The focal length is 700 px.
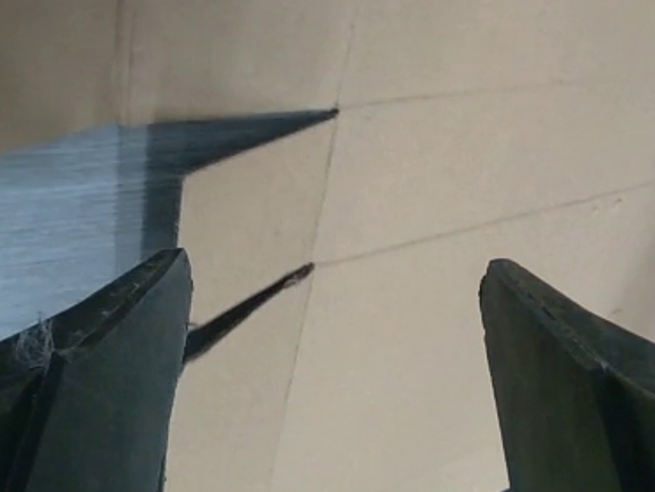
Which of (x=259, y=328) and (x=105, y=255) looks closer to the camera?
(x=105, y=255)

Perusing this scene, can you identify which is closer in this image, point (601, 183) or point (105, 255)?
point (105, 255)

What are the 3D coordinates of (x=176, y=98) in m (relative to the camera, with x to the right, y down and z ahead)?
(-0.037, -0.037, 0.169)

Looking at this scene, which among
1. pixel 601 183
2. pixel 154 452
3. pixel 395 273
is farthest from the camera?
pixel 601 183

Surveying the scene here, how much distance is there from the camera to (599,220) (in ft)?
1.074

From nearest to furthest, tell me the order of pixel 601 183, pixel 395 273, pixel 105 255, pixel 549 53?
1. pixel 105 255
2. pixel 549 53
3. pixel 395 273
4. pixel 601 183

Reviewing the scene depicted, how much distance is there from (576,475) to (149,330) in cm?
7.1

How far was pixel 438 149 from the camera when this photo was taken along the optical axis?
0.233 metres

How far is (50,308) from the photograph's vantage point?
7.44 inches

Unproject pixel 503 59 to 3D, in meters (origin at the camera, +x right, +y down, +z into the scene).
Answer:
(0.058, -0.062, 0.222)

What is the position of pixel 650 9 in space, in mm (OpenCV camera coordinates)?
(121, -88, 249)

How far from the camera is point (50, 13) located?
14.1 centimetres

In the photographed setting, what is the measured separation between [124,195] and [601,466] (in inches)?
5.27

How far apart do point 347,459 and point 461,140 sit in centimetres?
17.1

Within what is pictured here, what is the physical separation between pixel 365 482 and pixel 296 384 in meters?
0.114

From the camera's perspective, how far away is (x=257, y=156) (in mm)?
193

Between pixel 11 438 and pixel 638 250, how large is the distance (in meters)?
0.362

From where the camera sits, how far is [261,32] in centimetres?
17.0

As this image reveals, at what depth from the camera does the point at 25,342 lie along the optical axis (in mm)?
96

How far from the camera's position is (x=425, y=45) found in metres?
0.201

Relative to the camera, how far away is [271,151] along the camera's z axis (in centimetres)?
19.5

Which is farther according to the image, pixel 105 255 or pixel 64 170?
pixel 105 255

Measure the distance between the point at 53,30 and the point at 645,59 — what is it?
0.734 feet
